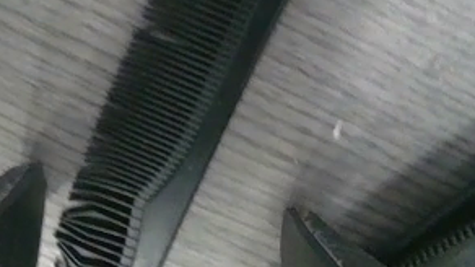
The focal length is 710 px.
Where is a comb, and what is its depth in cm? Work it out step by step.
Location: (215, 43)
Edges: (117, 72), (226, 124)
Apparent span = √((226 - 117)² + (124 - 72)²) = 121 px
Actual span ≈ 2.4 cm
Distance from the camera = focal length · actual span / apparent span = 710 · 2.4 / 121 = 14.1 cm
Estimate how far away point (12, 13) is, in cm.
13.3
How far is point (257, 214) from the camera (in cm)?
15.2
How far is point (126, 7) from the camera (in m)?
0.131
